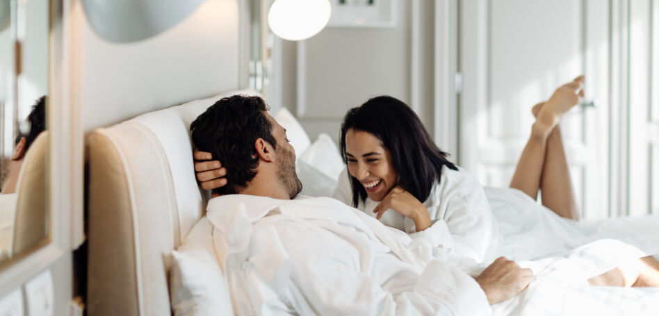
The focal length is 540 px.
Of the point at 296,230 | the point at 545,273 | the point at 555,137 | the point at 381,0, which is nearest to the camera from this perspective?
the point at 296,230

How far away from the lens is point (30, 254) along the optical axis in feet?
2.08

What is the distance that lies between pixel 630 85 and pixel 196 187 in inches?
119

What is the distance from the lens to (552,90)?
128 inches

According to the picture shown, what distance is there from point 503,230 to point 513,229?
3 centimetres

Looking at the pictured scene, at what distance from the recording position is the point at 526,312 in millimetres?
1000

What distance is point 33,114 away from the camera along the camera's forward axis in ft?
2.06

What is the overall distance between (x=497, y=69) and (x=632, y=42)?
0.79 metres

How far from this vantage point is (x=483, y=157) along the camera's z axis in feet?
10.8

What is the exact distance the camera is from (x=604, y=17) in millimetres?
3221

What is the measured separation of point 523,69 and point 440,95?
1.72 ft

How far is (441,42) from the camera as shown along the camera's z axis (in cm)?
321

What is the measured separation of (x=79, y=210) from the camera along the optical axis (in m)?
0.73

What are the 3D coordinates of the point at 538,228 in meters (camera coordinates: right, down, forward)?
(0.66, 0.22, 1.72)

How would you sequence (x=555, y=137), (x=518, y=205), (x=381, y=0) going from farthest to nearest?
1. (x=381, y=0)
2. (x=555, y=137)
3. (x=518, y=205)

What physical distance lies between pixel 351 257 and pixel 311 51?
244 centimetres

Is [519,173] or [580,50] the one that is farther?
[580,50]

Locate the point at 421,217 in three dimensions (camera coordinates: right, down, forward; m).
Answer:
(0.24, 0.16, 1.42)

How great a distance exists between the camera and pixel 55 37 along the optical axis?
2.22ft

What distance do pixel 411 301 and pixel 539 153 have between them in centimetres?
148

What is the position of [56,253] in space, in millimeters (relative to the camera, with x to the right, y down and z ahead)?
(-347, 121, 691)

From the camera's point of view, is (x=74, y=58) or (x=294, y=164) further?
(x=294, y=164)

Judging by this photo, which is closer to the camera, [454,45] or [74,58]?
[74,58]
